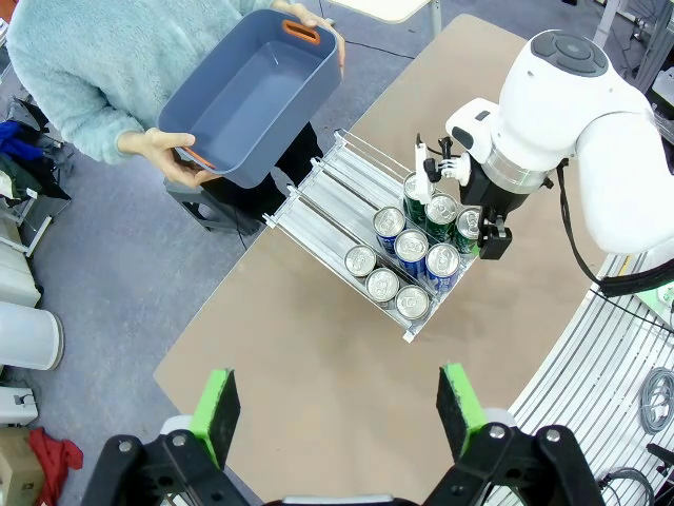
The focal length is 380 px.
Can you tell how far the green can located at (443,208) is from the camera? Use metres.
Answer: 0.565 m, roughly.
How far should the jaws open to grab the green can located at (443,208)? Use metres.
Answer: 0.046 m
